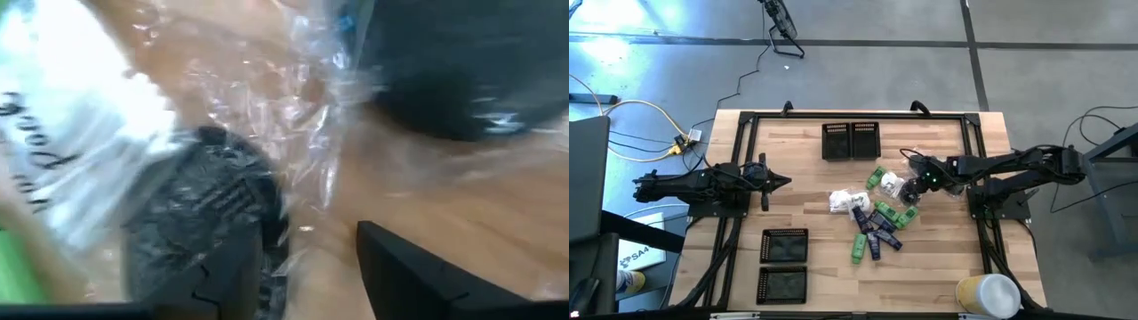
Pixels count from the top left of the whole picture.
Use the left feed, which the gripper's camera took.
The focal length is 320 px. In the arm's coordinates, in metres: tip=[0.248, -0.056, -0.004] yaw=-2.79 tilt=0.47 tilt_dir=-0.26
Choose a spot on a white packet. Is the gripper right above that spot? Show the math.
White packet: pixel (55, 159)
Spot straight below the gripper: (315, 232)
Error right in the picture ~ -0.103 m
Error up in the picture ~ 0.024 m
Picture right, in the arm's axes = (cos(yaw), sin(yaw)) = (cos(-2.79), sin(-2.79)) = (-0.939, -0.344)
Picture up, in the arm's axes = (-sin(yaw), cos(yaw)) = (0.344, -0.939)
Move = error right * picture right + error up * picture up = -0.103 * (-0.939, -0.344) + 0.024 * (0.344, -0.939) = (0.105, 0.013) m
New position = tip + move = (0.248, -0.056) + (0.105, 0.013) = (0.353, -0.043) m
Distance to move = sqrt(0.105**2 + 0.013**2) = 0.106 m
Lined up (within 0.02 m)? 0.106 >= 0.02, so no
